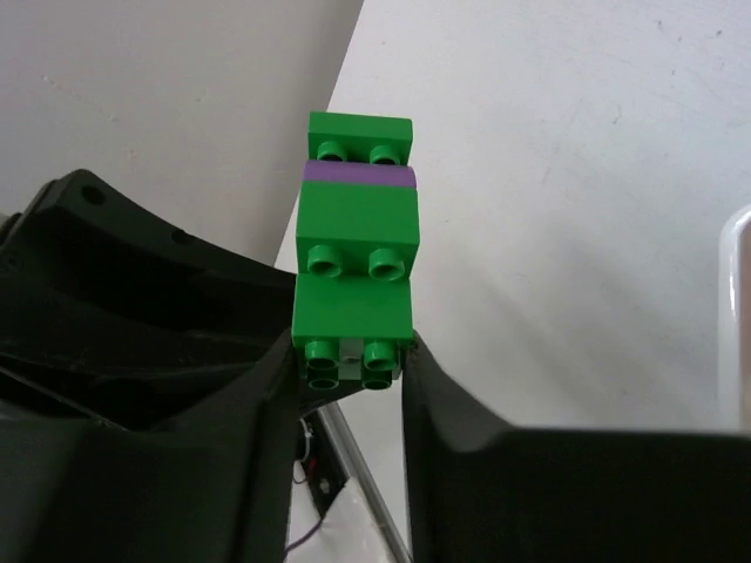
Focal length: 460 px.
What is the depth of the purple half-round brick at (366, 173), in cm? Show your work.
Actual size: about 3.2 cm
Endpoints: (304, 169), (414, 177)
Size in the image = sqrt((414 - 304)^2 + (177 - 169)^2) = 110 px
Depth = focal length * actual size / size in the image = 460 * 3.2 / 110 = 13.4 cm
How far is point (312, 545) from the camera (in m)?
0.647
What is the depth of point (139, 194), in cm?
66.2
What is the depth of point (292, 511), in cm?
10.5
